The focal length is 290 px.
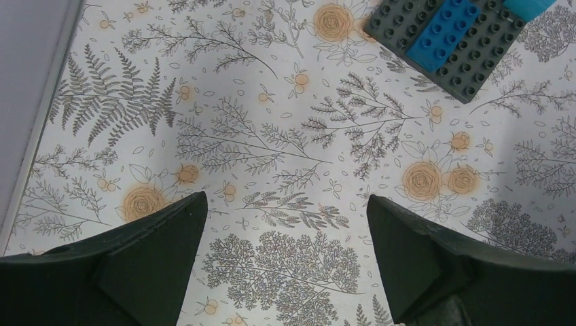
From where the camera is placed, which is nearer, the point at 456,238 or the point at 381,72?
the point at 456,238

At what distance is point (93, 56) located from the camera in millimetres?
293

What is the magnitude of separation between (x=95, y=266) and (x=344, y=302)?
10.61 inches

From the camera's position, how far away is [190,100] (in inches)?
11.49

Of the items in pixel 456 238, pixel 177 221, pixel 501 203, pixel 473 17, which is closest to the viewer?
pixel 456 238

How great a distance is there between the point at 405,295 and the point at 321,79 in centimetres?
23.3

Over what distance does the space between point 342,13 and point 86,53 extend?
26.2cm

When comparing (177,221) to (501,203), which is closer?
(177,221)

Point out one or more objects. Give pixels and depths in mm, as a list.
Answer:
- dark grey studded baseplate (466,68): 284 mm

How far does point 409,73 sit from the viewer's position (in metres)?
0.292

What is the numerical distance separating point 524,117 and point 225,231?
1.058 ft

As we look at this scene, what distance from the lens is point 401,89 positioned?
29.2 centimetres

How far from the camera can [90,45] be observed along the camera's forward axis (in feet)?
0.960

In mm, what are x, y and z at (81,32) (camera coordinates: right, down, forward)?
(-211, -136, 293)

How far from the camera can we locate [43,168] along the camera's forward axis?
0.292 m

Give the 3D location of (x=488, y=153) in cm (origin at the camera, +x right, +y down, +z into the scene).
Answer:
(20.0, -1.3, 29.1)

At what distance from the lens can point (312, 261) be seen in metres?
0.290

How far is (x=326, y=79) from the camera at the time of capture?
29.2 centimetres
